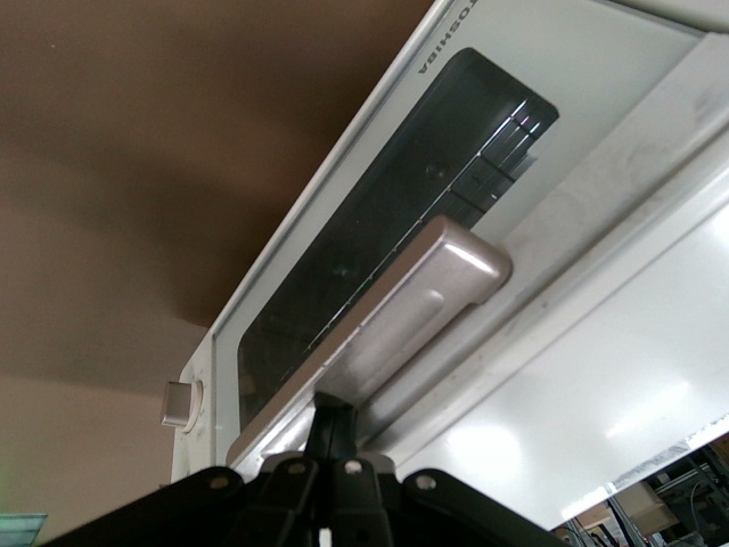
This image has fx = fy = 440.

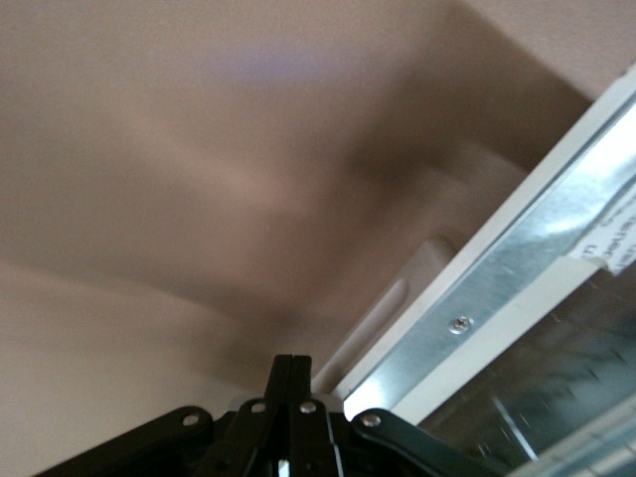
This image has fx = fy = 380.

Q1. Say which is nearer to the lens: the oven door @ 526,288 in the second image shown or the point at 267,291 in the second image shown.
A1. the oven door @ 526,288 in the second image shown

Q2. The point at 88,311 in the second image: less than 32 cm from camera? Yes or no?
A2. yes

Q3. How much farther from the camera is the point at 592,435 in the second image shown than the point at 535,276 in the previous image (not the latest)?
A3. 7.3 cm

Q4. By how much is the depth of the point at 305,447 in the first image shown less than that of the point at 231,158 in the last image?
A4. 2.5 cm

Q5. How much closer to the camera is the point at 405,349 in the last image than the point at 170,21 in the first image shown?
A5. 10.5 cm

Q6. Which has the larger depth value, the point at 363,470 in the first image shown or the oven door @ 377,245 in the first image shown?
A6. the oven door @ 377,245 in the first image shown

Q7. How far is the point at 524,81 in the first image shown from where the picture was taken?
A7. approximately 15.7 cm

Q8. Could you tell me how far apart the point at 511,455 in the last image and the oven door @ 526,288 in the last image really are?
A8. approximately 14.5 cm

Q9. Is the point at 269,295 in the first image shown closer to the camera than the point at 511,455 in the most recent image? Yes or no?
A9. no

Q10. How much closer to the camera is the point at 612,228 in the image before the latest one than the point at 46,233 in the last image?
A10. 5.0 cm

